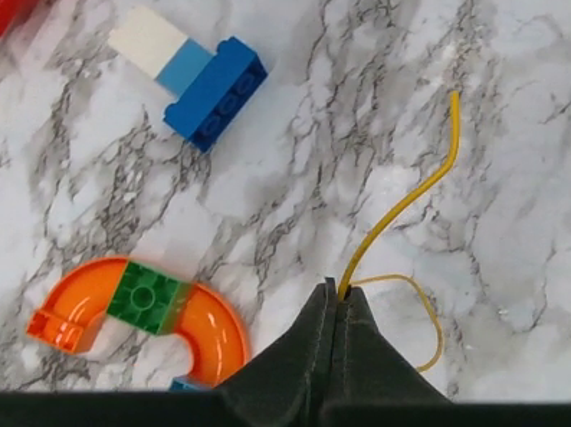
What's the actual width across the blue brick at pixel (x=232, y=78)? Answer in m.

The blue brick at pixel (x=232, y=78) is roughly 0.032 m across.

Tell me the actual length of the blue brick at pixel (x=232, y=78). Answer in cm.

Measured along its longest side, the blue brick at pixel (x=232, y=78) is about 6.3 cm.

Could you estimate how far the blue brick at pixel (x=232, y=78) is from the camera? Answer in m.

The camera sees the blue brick at pixel (x=232, y=78) at a depth of 0.320 m.

